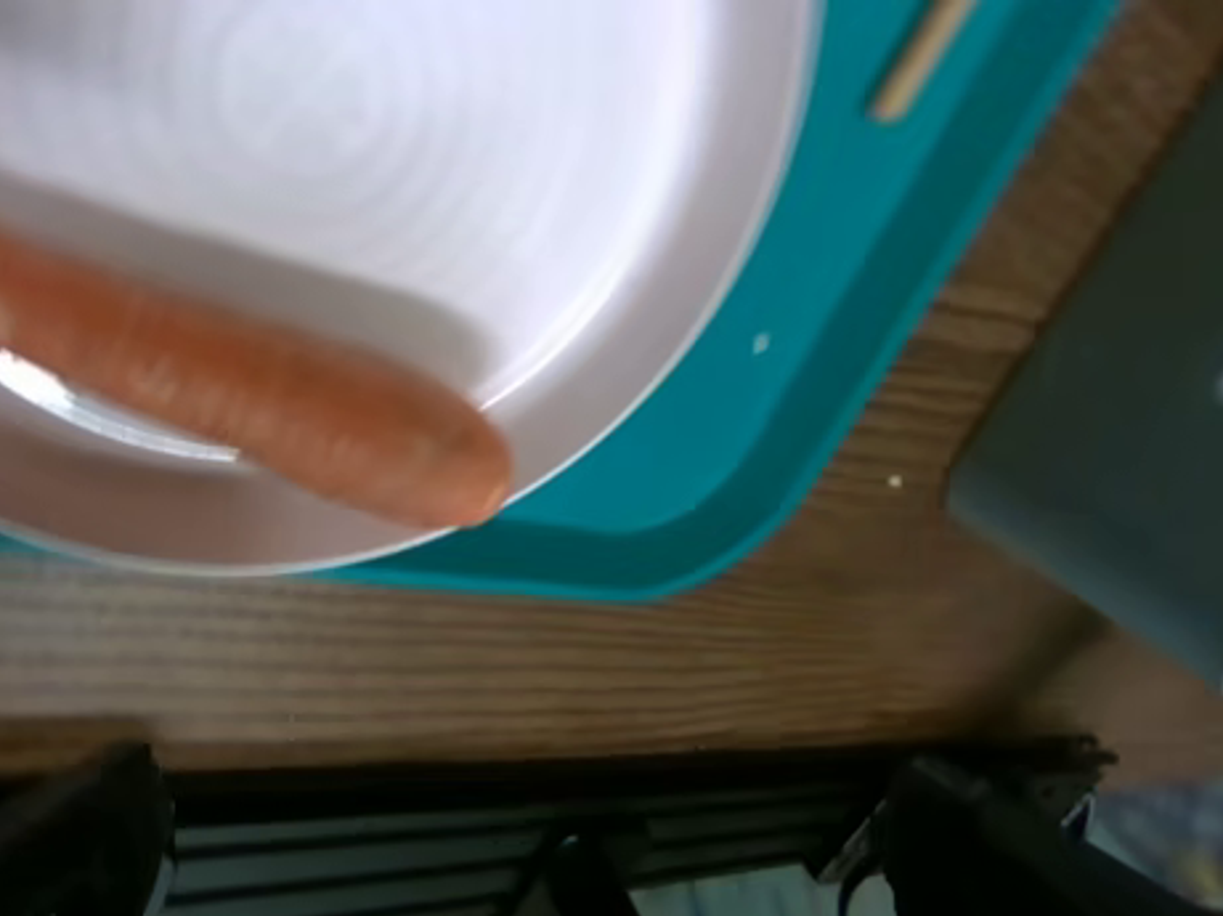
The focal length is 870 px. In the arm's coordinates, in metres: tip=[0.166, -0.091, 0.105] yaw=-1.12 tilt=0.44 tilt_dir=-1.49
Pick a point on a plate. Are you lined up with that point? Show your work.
Plate: at (447, 176)
Where the gripper would land: (335, 414)
Error right in the image ≈ 0.032 m
Error up in the image ≈ 0.034 m
Image right, in the arm's axes = (cos(yaw), sin(yaw)) = (cos(-1.12), sin(-1.12)) = (0.436, -0.900)
Image up, in the arm's axes = (-sin(yaw), cos(yaw)) = (0.900, 0.436)
Move = error right × image right + error up × image up = 0.032 × (0.436, -0.900) + 0.034 × (0.900, 0.436) = (0.045, -0.014) m
Target = tip + move = (0.166, -0.091) + (0.045, -0.014) = (0.211, -0.105) m
Distance to move = √(0.045² + (-0.014)²) = 0.047 m
Lined up (within 0.02 m)? 0.047 ≥ 0.02, so no
